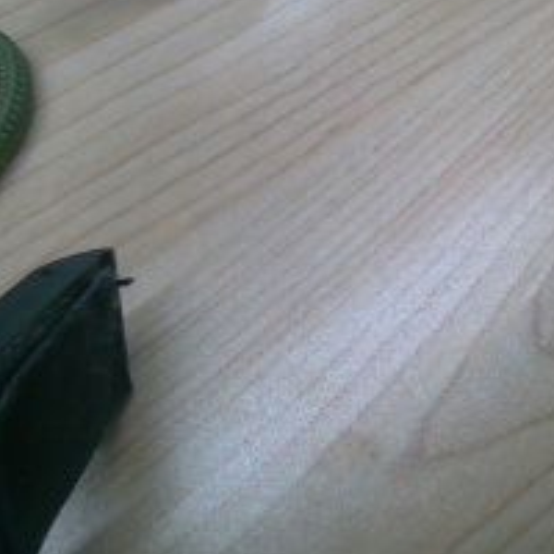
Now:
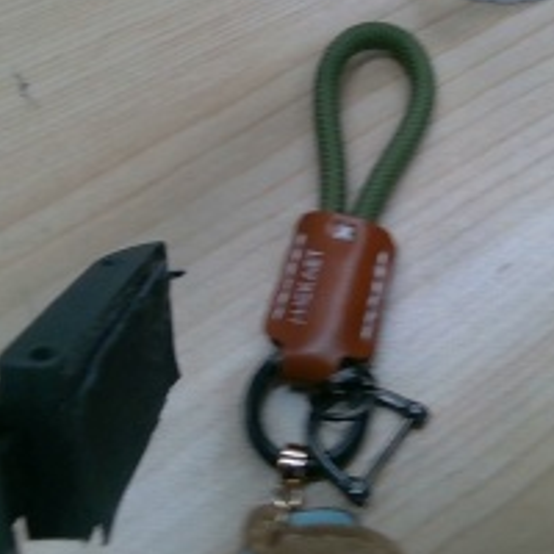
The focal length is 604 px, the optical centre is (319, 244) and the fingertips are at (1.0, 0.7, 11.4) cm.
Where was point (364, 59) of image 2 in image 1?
out of view
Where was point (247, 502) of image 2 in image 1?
out of view
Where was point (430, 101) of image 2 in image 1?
[24, 121]
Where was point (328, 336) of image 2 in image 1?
out of view
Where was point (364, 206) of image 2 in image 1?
out of view
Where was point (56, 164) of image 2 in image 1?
out of view
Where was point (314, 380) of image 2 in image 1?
out of view
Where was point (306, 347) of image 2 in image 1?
out of view
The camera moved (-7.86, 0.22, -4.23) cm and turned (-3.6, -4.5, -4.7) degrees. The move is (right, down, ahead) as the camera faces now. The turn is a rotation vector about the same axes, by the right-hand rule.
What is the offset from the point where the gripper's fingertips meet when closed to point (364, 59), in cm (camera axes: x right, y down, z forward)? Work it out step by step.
Same point in image 1: out of view, so can't triangulate
Estimated depth ~ 17.7 cm
Right of the camera = (x - centre x) * depth / focal length = (364 - 319) * 17.7 / 604 = 1.3 cm
Down from the camera = (y - centre y) * depth / focal length = (59 - 244) * 17.7 / 604 = -5.4 cm
From the fingertips = (right, down, depth) - fingertips = (1.3, -5.4, 17.7) - (1.0, 0.7, 11.4) = (0.3, -6.1, 6.3) cm
Would closing now pinch that exact spot? no
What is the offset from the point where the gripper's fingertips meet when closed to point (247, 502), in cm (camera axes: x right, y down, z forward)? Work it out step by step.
Same point in image 1: out of view, so can't triangulate
Estimated depth ~ 12.9 cm
Right of the camera = (x - centre x) * depth / focal length = (247 - 319) * 12.9 / 604 = -1.5 cm
Down from the camera = (y - centre y) * depth / focal length = (502 - 244) * 12.9 / 604 = 5.5 cm
From the fingertips = (right, down, depth) - fingertips = (-1.5, 5.5, 12.9) - (1.0, 0.7, 11.4) = (-2.5, 4.8, 1.5) cm
Would closing now pinch that exact spot? no
